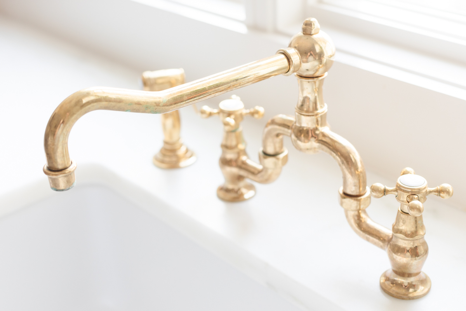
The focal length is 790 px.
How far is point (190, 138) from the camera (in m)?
0.94
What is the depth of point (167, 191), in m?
0.83
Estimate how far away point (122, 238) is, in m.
0.87
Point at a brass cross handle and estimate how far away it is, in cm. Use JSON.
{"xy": [411, 191], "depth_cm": 62.5}
